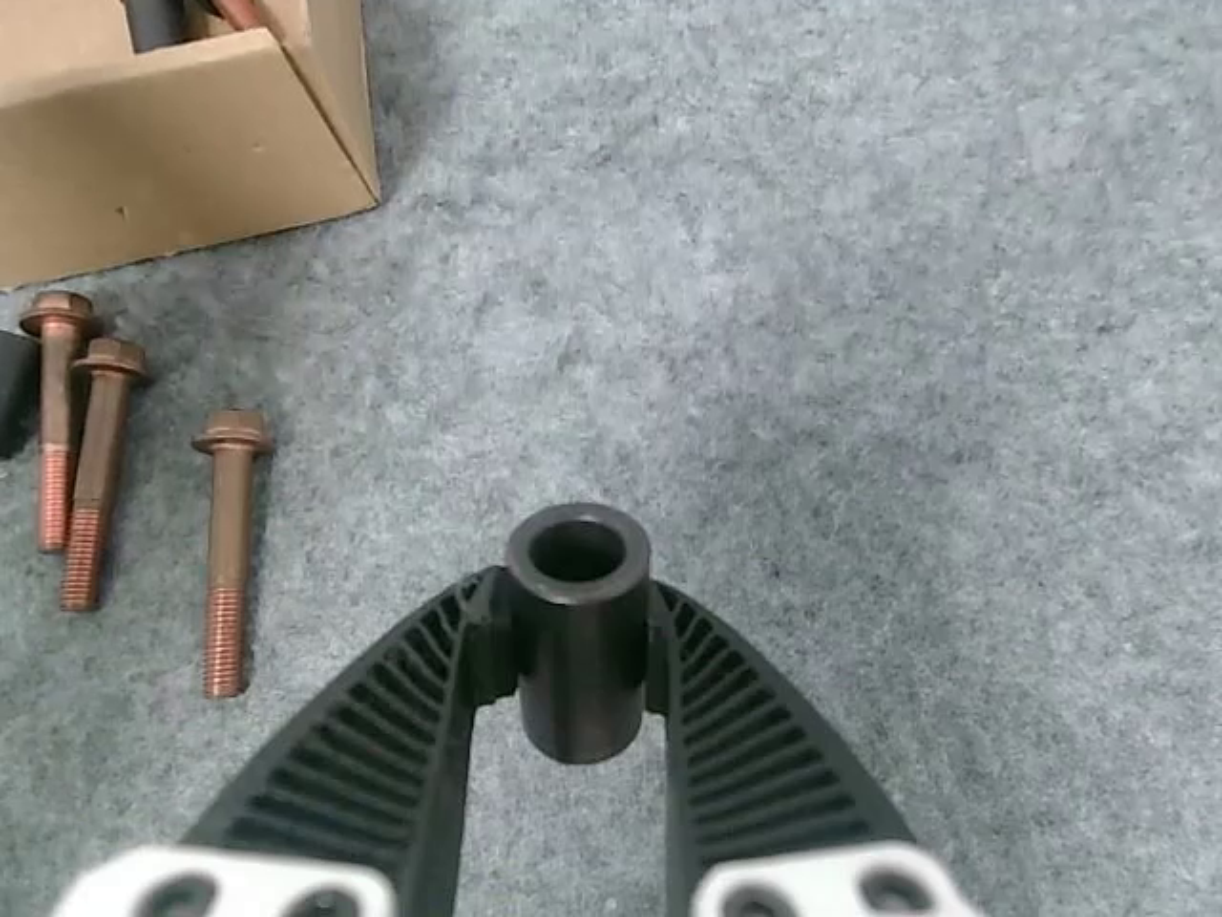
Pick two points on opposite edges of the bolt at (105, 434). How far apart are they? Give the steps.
True size ≈ 7.1 cm
Edge pixels: (97, 596), (111, 339)
Apparent size = √((111 - 97)² + (596 - 339)²) = 257 px
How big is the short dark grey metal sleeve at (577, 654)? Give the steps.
True size ≈ 3.9 cm
Edge pixels: (577, 505), (577, 763)
Apparent size = 763 - 505 = 258 px
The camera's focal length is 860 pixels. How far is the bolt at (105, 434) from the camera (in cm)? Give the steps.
Distance = focal length × true size / apparent size = 860 × 7.1 / 257 = 23.8 cm
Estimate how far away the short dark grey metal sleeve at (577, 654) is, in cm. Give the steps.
Distance = focal length × true size / apparent size = 860 × 3.9 / 258 = 13.0 cm
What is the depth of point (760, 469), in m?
0.231
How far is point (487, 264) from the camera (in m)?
0.256
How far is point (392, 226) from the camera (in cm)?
26.3
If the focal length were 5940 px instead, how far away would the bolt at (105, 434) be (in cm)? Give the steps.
Distance = focal length × true size / apparent size = 5940 × 7.1 / 257 = 164.1 cm
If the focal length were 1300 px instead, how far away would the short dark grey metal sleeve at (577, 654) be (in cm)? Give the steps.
Distance = focal length × true size / apparent size = 1300 × 3.9 / 258 = 19.7 cm
